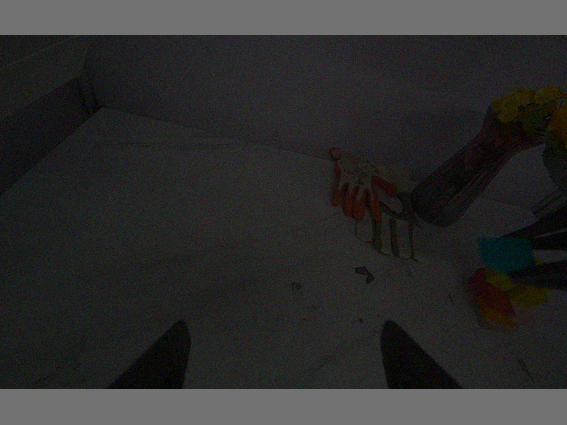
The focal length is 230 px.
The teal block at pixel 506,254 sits 0.226 m from the camera.
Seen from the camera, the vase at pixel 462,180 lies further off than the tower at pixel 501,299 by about 0.081 m.
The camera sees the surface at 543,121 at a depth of 0.308 m.
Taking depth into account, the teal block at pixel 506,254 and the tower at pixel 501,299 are 0.185 m apart.
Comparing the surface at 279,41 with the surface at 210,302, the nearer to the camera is the surface at 210,302.
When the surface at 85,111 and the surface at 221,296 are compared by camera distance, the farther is the surface at 85,111.
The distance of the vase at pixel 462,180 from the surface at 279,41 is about 0.418 m.
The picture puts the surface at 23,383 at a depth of 0.215 m.
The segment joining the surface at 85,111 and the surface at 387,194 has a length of 0.655 m.
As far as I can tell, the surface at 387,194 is 0.491 m from the camera.
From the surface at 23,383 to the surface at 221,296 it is 0.180 m.
